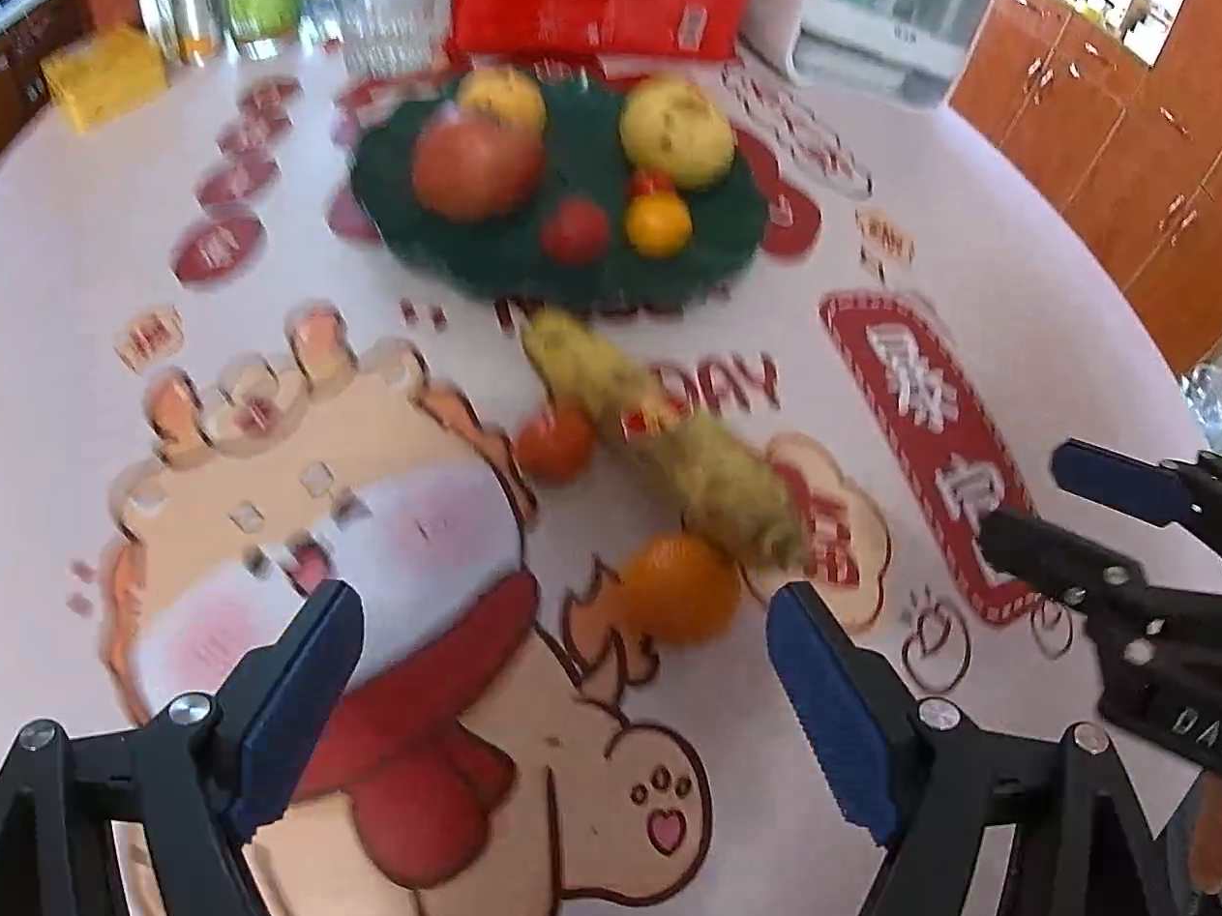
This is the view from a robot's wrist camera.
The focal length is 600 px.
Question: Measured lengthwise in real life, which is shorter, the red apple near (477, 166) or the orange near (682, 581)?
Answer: The orange.

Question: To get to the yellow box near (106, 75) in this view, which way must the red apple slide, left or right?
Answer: Left.

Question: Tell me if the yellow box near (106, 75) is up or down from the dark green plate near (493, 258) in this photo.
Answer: Up.

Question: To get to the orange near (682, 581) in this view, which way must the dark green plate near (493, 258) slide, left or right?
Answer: Right.

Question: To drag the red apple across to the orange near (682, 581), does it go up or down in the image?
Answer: Down.

